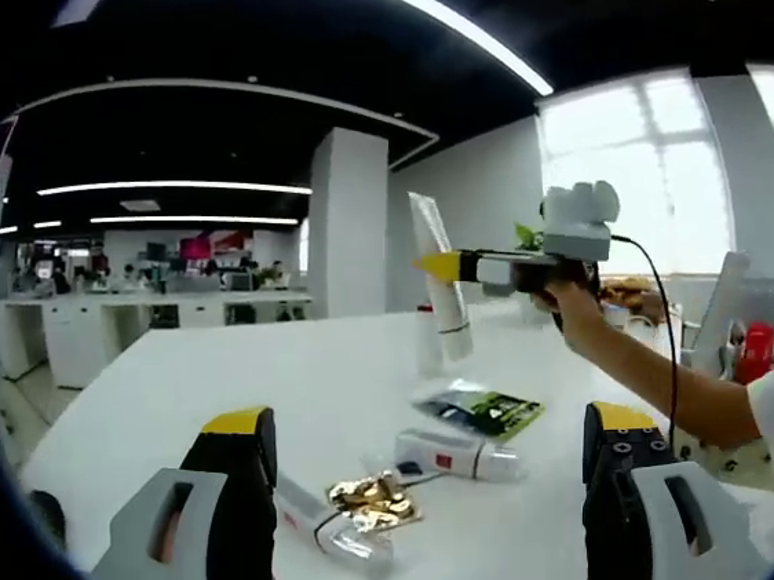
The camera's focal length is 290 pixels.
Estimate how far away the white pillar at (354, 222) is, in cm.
321.3
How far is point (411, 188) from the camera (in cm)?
382.4
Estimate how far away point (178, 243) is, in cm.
369.8
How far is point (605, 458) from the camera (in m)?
0.061
